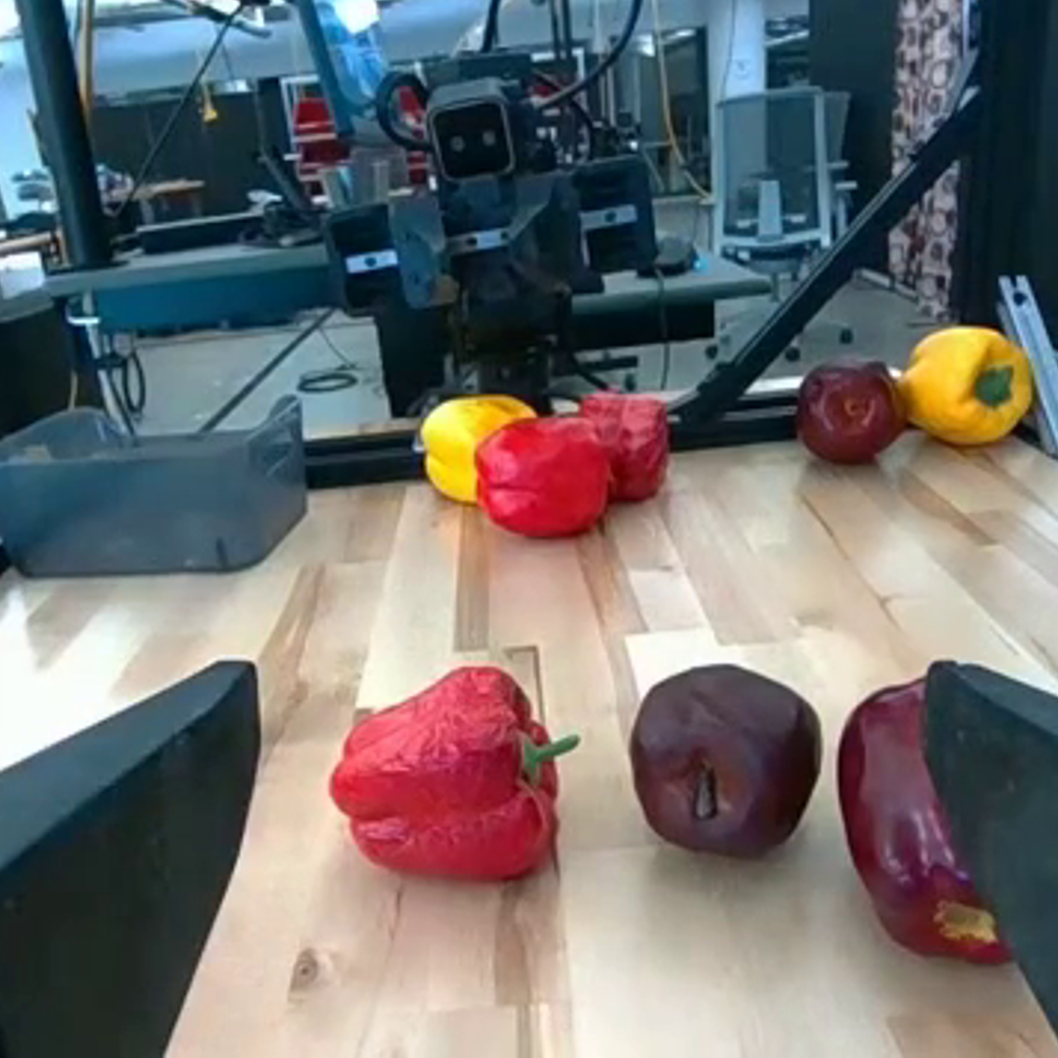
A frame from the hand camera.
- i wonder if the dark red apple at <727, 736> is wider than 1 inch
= Yes
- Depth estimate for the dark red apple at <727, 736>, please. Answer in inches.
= 12.1
